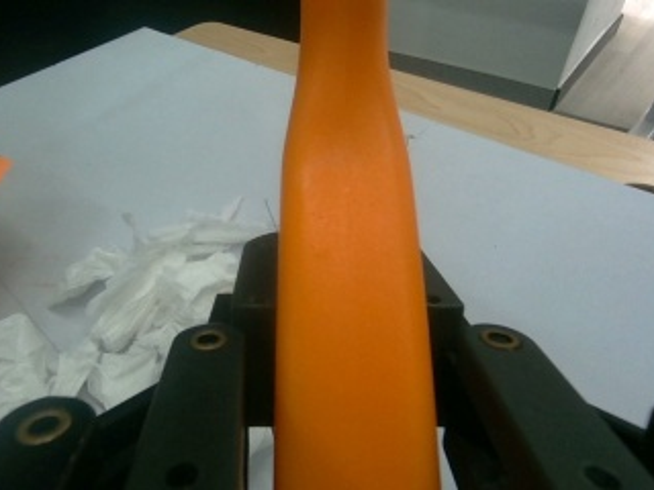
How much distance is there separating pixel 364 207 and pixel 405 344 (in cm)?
2.4

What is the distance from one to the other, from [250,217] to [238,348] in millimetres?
219

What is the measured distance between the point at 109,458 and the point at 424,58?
1.849 meters

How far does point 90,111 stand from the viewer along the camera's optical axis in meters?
0.383

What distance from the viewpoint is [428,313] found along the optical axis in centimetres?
8.3

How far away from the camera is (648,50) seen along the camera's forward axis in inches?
72.28

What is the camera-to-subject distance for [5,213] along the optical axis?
29.0cm

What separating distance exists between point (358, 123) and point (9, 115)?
431mm

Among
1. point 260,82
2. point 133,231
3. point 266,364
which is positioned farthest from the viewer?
point 260,82

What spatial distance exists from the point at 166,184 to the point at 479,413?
0.942 ft

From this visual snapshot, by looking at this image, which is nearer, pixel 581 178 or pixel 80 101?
pixel 581 178

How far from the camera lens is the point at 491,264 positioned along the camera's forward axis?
10.02 inches

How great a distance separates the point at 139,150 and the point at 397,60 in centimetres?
158.2

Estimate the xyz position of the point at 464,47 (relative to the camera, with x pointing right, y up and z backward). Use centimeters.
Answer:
(48.4, 69.8, -161.3)

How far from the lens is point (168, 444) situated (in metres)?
0.051

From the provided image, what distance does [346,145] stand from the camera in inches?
3.21

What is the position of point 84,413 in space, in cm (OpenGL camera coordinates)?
(-3.3, -2.3, -5.8)

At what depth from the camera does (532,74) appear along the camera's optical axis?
1.554m

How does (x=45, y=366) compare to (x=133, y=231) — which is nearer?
(x=45, y=366)

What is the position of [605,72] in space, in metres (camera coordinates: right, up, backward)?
(1.016, 0.634, -1.714)

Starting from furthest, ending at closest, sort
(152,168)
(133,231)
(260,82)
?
(260,82) → (152,168) → (133,231)

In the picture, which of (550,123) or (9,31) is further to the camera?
(9,31)

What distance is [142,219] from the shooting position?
0.934 ft
